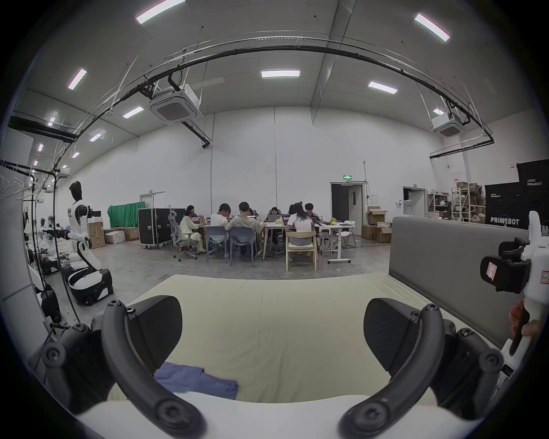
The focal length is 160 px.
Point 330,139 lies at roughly 229.7 inches from the camera.
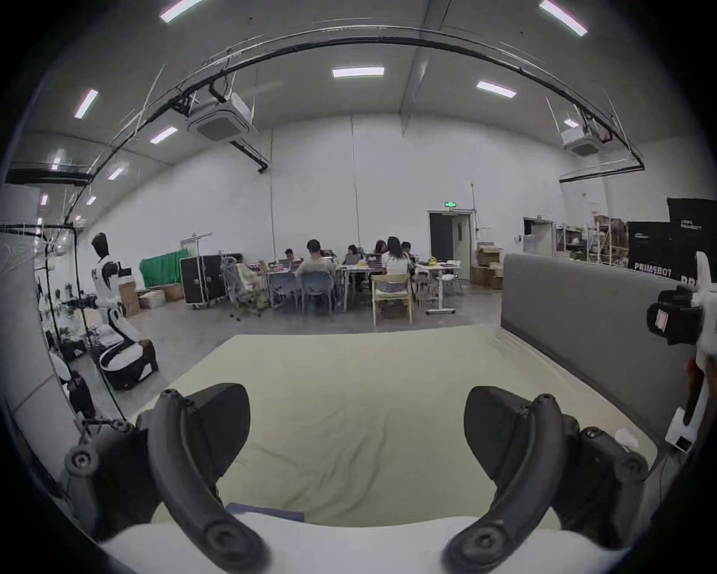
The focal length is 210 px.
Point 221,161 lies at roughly 217.8 inches from the camera.
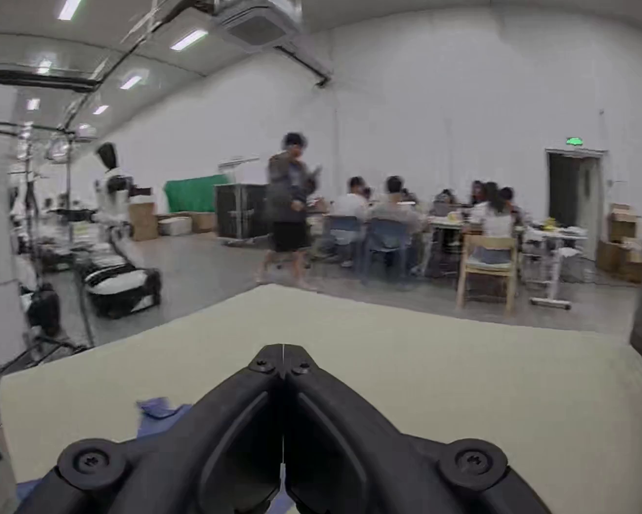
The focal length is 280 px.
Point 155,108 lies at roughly 353.3 inches from the camera.
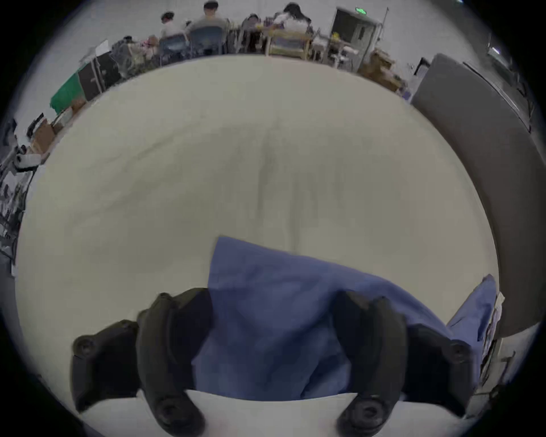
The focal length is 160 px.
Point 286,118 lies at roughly 8.3 inches from the camera.
